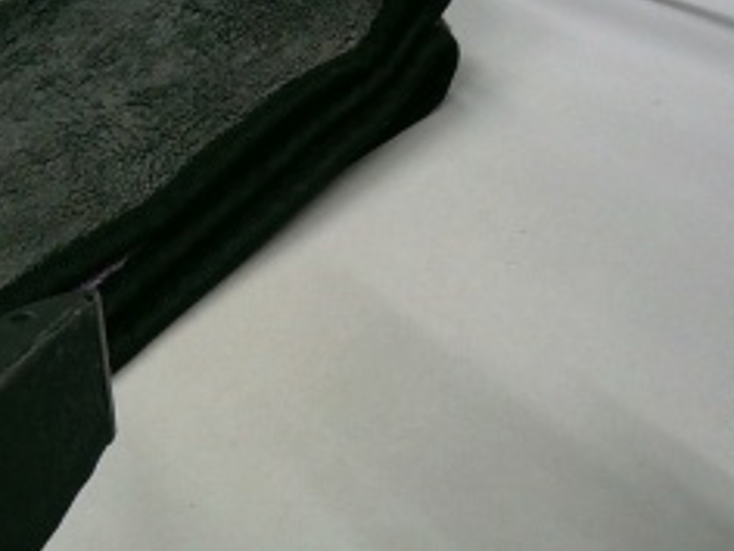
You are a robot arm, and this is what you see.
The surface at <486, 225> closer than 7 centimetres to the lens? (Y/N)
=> N
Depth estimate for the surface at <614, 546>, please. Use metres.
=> 0.117
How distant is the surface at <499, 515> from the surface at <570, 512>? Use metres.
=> 0.013
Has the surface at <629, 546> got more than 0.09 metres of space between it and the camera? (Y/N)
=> Y
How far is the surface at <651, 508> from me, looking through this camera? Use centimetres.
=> 11.9
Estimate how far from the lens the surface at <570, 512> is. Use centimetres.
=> 12.2
